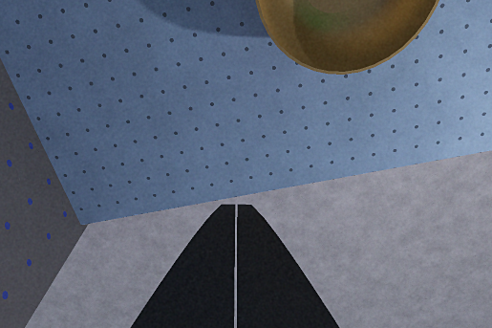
hand lateral shift for the bowl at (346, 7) (millimetres; use signs: + is right) = +121
the bowl along-axis offset from the gripper tips (millimetres) = 343
lens-to-spot at (285, 12) distance (millimetres) = 423
sideways and up-down gripper shift to the spot at (285, 12) (millimetres; count right and up as positive) = [+52, +33]
tool tip to the spot at (93, 165) along axis (millimetres) = 340
EE vertical move in image to aim at the bowl = up
the spot at (280, 15) offset left or right of the jaws (millimetres; use signs: + is right) = +46
